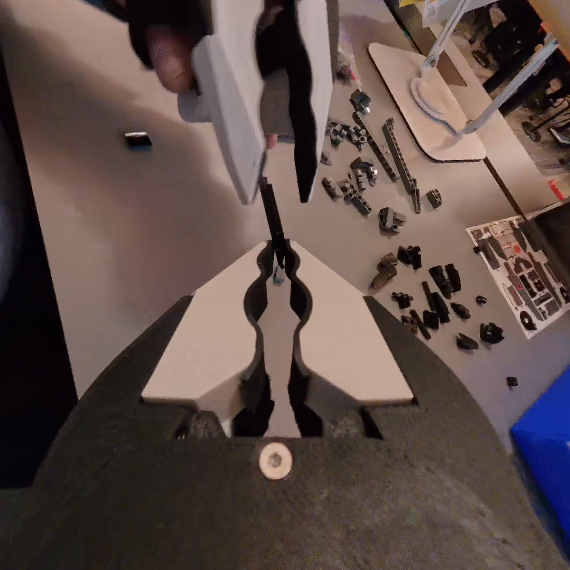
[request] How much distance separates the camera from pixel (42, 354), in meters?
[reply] Estimated at 0.240 m.
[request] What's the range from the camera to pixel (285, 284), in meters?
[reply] Looks like 0.232 m.
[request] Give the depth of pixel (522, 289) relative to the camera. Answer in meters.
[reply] Its depth is about 0.372 m.
